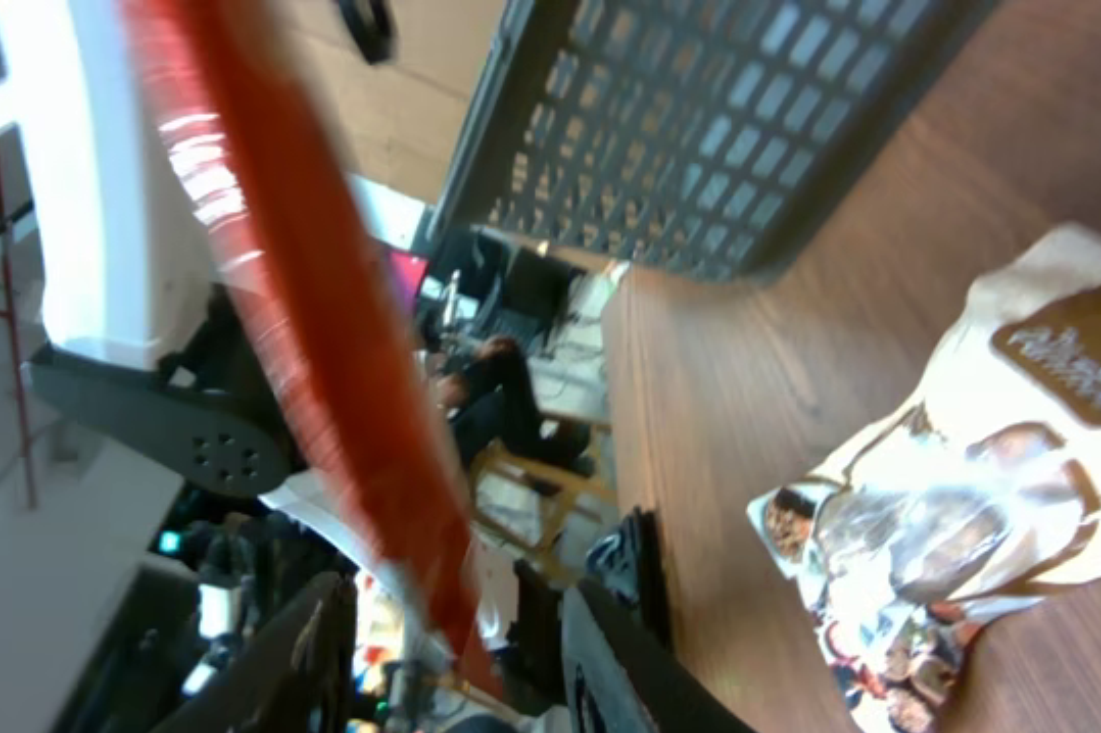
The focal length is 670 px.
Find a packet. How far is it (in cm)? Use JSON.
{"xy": [948, 521], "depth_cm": 28.8}
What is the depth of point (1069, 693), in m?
0.252
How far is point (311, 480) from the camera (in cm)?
33.9
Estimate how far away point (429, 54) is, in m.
0.761
